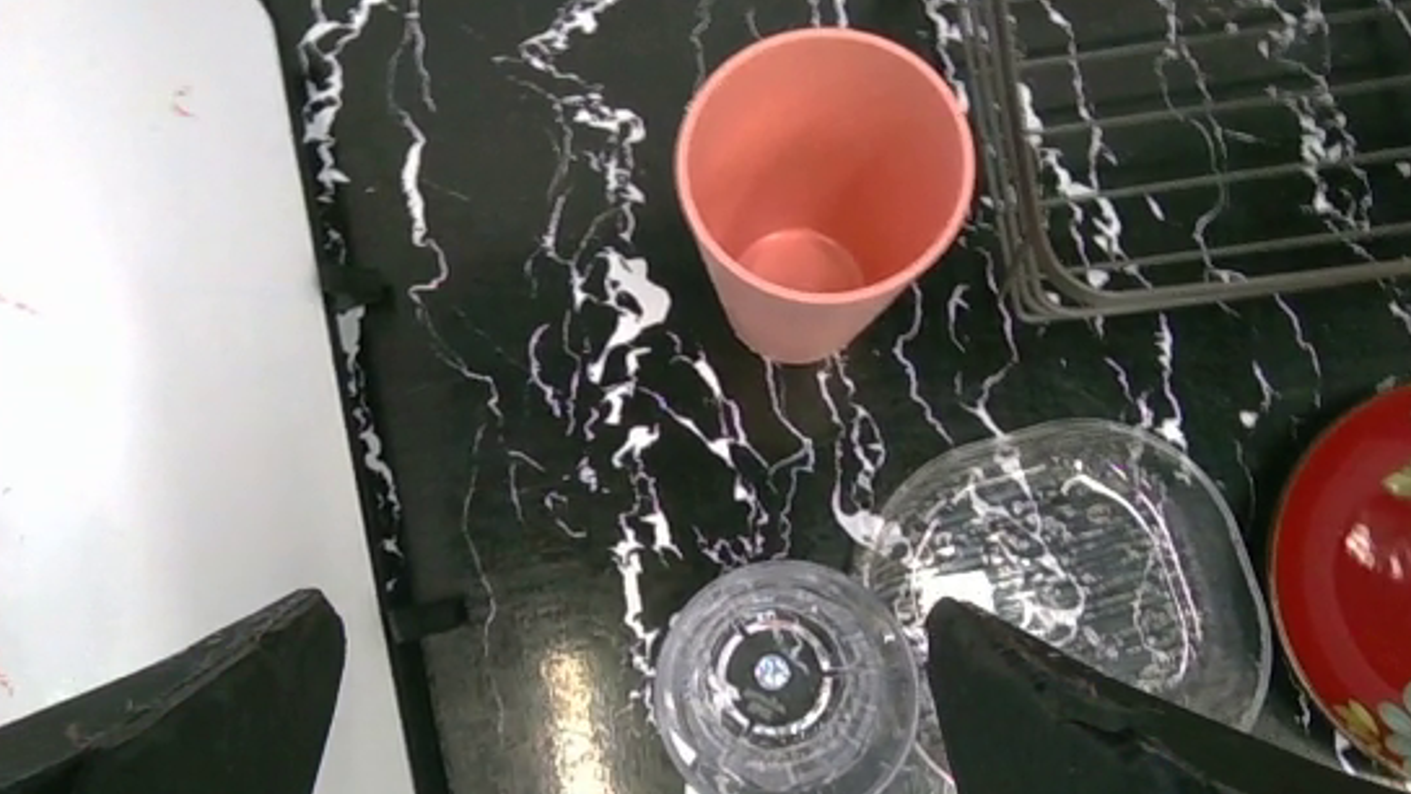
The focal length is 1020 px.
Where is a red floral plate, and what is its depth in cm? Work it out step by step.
Position in the image: (1375, 533)
Edge pixels: (1373, 400), (1373, 756)
Size in the image = 756 − 400 = 356 px
Physical size ≈ 13.3 cm
Distance = focal length × physical size / size in the image = 1020 × 13.3 / 356 = 38.1 cm
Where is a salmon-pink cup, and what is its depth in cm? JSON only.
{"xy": [828, 146], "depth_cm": 36.2}
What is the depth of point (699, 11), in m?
0.447
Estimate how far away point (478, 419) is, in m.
0.430
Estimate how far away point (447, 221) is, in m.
0.443
